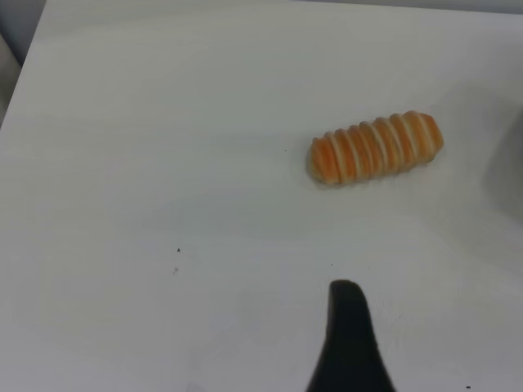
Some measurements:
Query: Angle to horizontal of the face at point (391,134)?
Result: About 2°.
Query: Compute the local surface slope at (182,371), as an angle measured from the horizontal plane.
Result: About 0°.
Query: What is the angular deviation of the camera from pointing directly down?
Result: About 28°.
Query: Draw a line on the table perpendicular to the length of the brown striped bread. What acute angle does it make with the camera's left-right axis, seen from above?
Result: About 69°.
